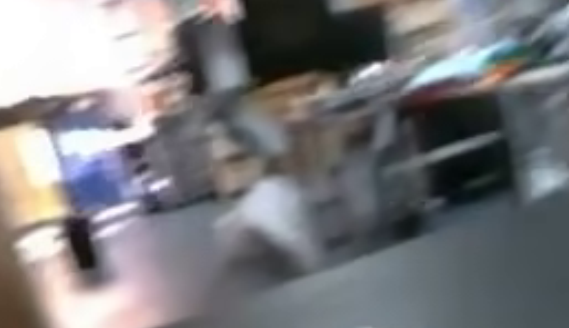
* **the spot at pixel [497, 154] depth value:** 4.17 metres
* **direct distance the spot at pixel [218, 25]–the spot at pixel [105, 43]:** 3.97 metres
* **depth reading for the spot at pixel [485, 207]:** 3.71 metres
* **distance from camera to the spot at pixel [448, 154]:** 4.14 metres
* **lens-to-spot at pixel [105, 43] distance:** 6.93 metres
* **direct distance the spot at pixel [448, 154]–the spot at pixel [503, 227]:** 3.61 metres
